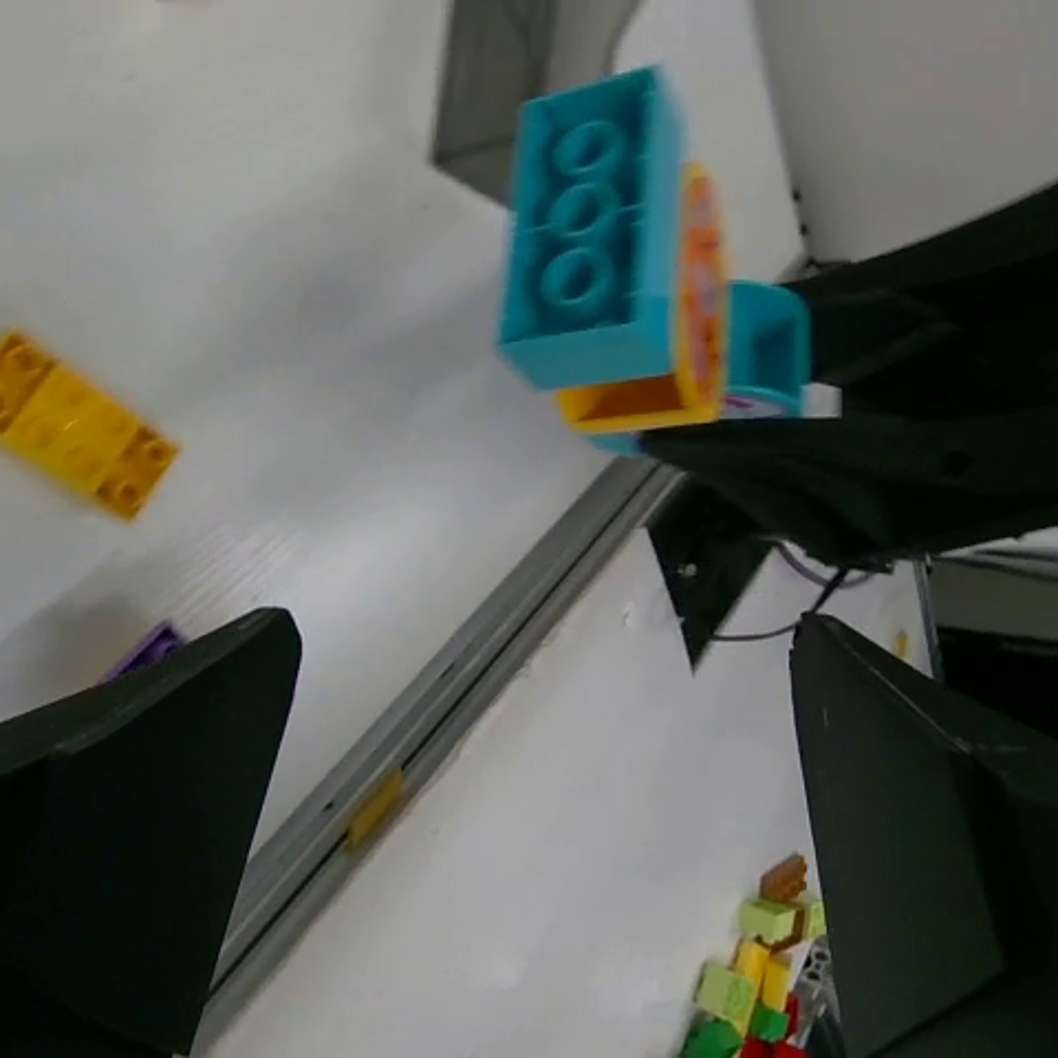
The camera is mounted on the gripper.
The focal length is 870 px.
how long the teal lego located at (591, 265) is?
6.3 centimetres.
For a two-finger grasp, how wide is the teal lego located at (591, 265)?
3.4 centimetres.
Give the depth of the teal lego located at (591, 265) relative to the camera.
17.1 centimetres.
